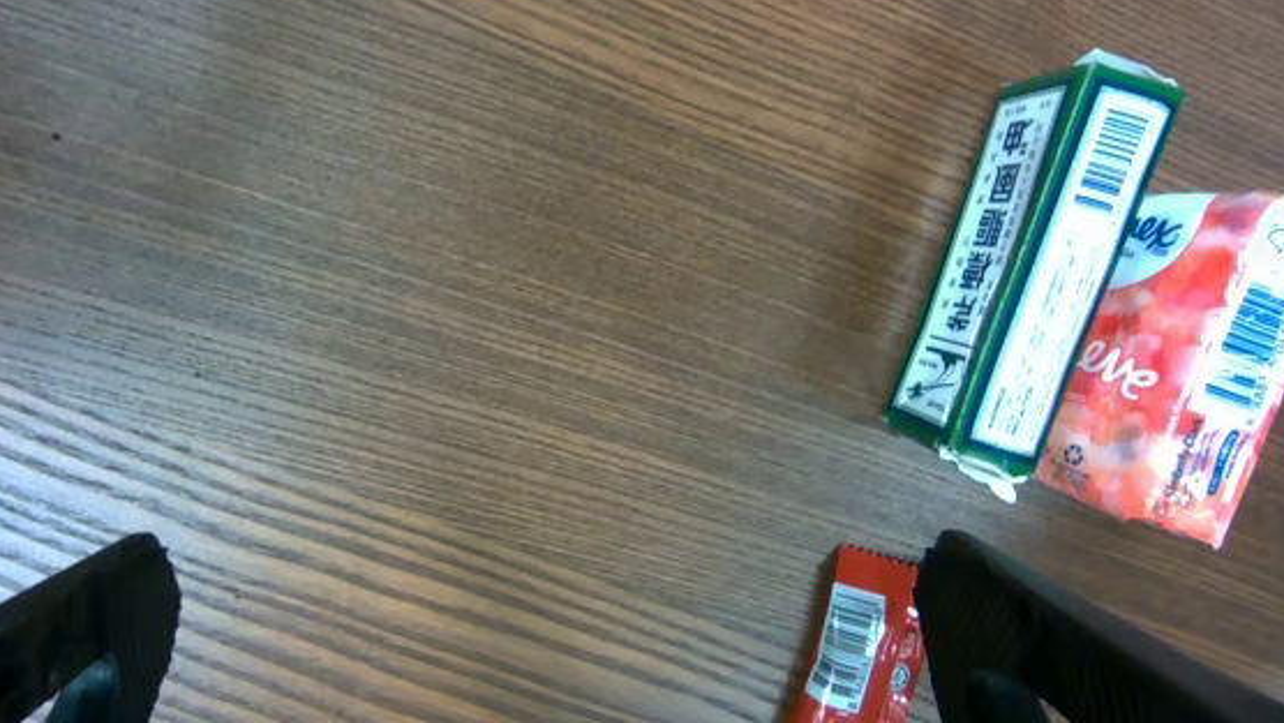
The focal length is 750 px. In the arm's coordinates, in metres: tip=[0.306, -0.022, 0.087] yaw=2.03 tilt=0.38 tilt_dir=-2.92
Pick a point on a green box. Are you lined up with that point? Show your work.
Green box: pixel (1081, 121)
Going straight down, the gripper lands at: (512, 403)
Gap right in the image ≈ 0.126 m
Gap up in the image ≈ 0.069 m
Image right, in the arm's axes = (cos(yaw), sin(yaw)) = (cos(2.03), sin(2.03)) = (-0.443, 0.896)
Image up, in the arm's axes = (-sin(yaw), cos(yaw)) = (-0.896, -0.443)
Move = gap right × image right + gap up × image up = 0.126 × (-0.443, 0.896) + 0.069 × (-0.896, -0.443) = (-0.118, 0.082) m
New position = tip + move = (0.306, -0.022) + (-0.118, 0.082) = (0.188, 0.060) m
Length of the move = √((-0.118)² + 0.082²) = 0.144 m
Lined up (within 0.02 m)? 0.144 ≥ 0.02, so no
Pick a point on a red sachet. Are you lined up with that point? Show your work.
Red sachet: pixel (869, 652)
Going straight down, the gripper lands at: (512, 403)
Gap right in the image ≈ 0.098 m
Gap up in the image ≈ -0.068 m
Image right, in the arm's axes = (cos(yaw), sin(yaw)) = (cos(2.03), sin(2.03)) = (-0.443, 0.896)
Image up, in the arm's axes = (-sin(yaw), cos(yaw)) = (-0.896, -0.443)
Move = gap right × image right + gap up × image up = 0.098 × (-0.443, 0.896) + (-0.068) × (-0.896, -0.443) = (0.018, 0.118) m
New position = tip + move = (0.306, -0.022) + (0.018, 0.118) = (0.324, 0.096) m
Length of the move = √(0.018² + 0.118²) = 0.119 m
Lined up (within 0.02 m)? 0.119 ≥ 0.02, so no
